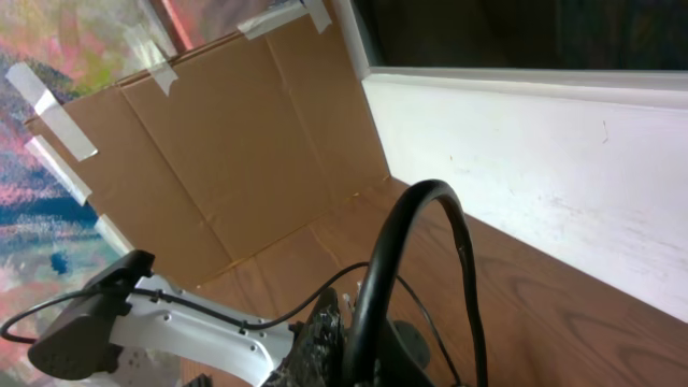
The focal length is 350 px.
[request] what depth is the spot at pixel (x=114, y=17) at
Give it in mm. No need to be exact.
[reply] 790 mm.
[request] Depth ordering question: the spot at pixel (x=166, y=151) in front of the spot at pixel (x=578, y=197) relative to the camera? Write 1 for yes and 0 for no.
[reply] 0
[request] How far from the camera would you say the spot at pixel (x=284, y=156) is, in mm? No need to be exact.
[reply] 1058 mm.
